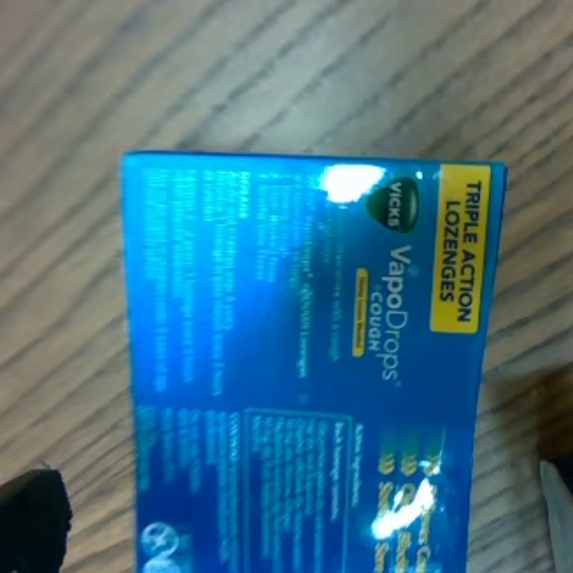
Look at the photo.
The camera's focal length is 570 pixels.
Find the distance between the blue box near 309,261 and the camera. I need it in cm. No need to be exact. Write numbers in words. twelve centimetres
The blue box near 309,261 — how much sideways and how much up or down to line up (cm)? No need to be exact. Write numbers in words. zero centimetres left, three centimetres up
